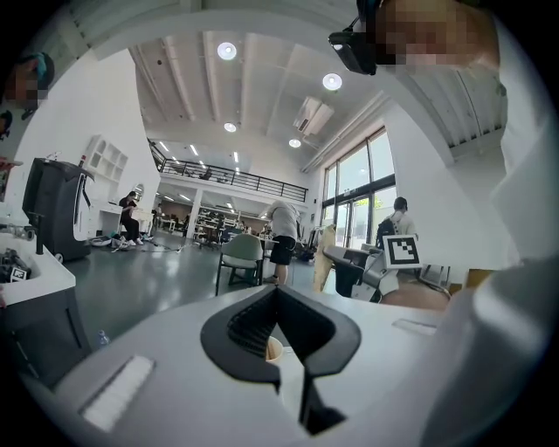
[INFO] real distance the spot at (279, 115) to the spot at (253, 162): 2.65m
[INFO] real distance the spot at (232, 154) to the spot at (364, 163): 6.61m
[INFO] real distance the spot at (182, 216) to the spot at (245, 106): 6.29m
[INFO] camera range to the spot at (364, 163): 3.65m
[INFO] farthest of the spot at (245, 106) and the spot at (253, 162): The spot at (253, 162)
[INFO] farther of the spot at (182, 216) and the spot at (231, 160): The spot at (231, 160)
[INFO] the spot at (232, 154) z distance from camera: 7.00m
